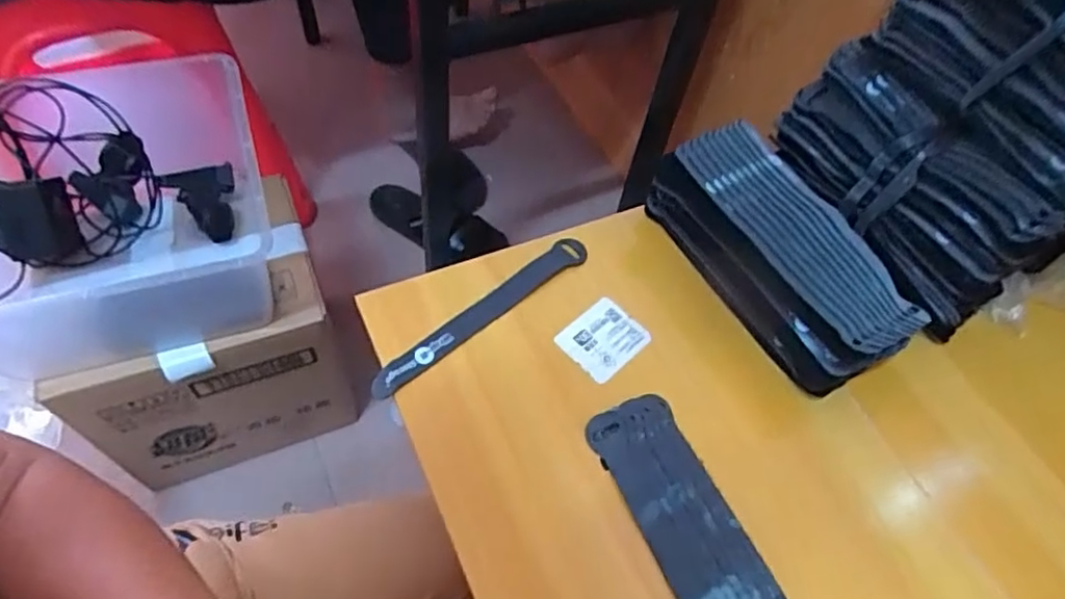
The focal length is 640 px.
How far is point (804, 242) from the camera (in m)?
0.444
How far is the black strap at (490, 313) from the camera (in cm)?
46.9
